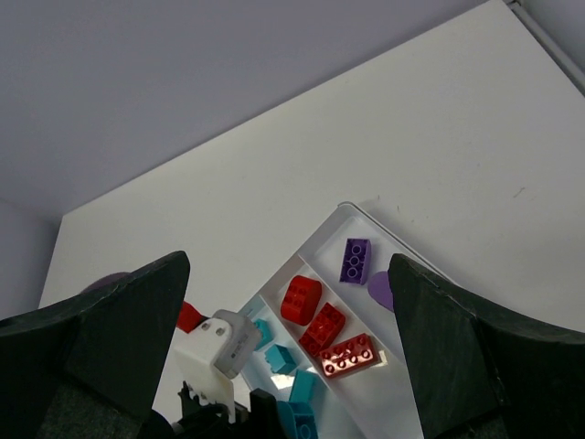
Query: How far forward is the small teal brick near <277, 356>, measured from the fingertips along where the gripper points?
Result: 7.6 cm or so.
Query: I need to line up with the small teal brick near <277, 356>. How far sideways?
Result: Estimate: 2.4 cm left.
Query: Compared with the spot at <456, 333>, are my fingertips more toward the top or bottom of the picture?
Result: The fingertips are nearer the top of the picture than the spot at <456, 333>.
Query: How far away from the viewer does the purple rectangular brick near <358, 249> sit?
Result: It's about 48.8 cm away.
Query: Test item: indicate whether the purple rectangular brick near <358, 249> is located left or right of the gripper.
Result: Right, that's it.
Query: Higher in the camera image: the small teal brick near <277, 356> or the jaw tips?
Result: In the camera image, the jaw tips appear higher than the small teal brick near <277, 356>.
